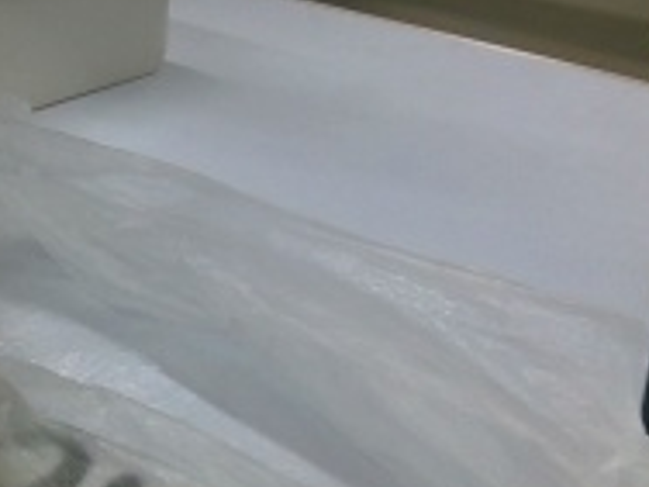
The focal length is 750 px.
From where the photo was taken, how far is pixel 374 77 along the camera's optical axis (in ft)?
1.596

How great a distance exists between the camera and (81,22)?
413 mm

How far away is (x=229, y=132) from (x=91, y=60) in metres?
0.103

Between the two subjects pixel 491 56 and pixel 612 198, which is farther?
pixel 491 56

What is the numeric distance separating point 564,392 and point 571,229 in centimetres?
10.6

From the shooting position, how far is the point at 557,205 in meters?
0.353

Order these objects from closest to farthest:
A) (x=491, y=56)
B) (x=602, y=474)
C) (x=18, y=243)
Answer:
(x=602, y=474) → (x=18, y=243) → (x=491, y=56)

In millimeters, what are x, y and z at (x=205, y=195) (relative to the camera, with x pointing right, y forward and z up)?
(-56, 343, 22)

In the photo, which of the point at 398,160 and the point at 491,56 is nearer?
the point at 398,160

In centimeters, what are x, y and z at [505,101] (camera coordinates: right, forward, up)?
(10.4, 45.9, 8.3)

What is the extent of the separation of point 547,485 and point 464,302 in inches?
3.21

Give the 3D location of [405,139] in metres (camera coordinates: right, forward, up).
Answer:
(0.041, 0.407, 0.055)

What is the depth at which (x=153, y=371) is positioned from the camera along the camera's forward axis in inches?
9.62

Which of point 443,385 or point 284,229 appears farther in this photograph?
point 284,229

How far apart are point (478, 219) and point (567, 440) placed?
0.128m

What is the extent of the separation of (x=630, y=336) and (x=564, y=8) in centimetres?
138.7

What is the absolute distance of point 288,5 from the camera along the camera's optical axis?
2.060ft

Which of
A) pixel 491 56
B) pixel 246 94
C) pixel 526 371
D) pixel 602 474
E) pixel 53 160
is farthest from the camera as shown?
pixel 491 56

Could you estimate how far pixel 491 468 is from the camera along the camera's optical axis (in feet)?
0.720

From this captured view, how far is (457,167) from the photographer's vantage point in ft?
1.255

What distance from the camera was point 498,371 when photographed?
0.253 meters

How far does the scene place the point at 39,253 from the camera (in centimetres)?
29.3

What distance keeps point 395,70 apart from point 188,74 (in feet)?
0.443
